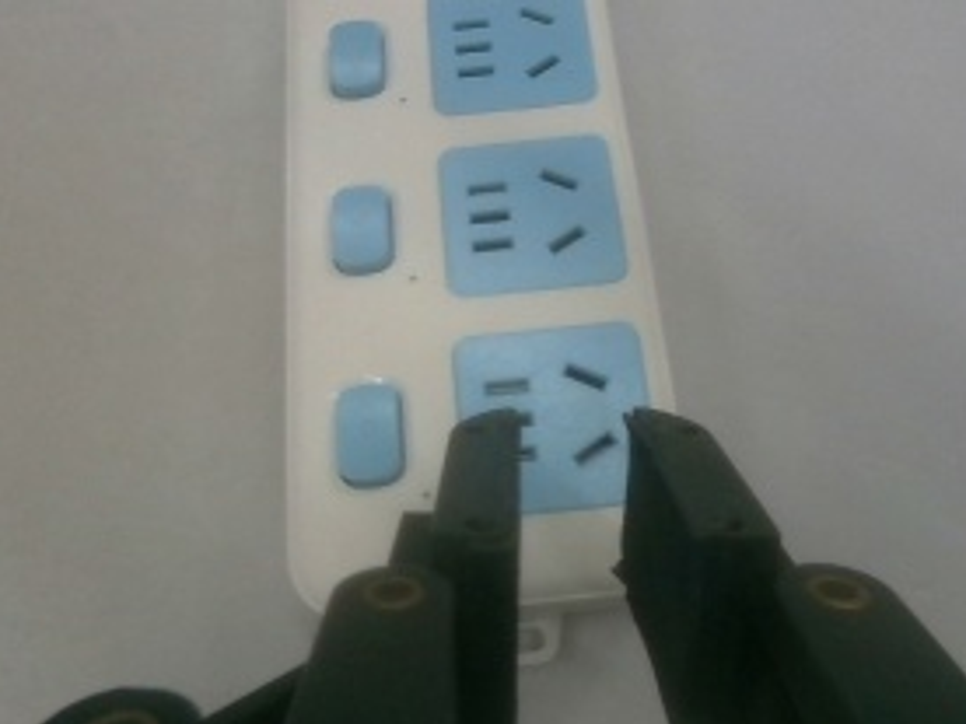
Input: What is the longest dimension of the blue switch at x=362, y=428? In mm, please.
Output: It measures roughly 19 millimetres.
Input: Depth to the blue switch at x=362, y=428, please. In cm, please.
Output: About 13.7 centimetres.
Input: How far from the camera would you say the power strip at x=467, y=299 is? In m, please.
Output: I'd say 0.144 metres.
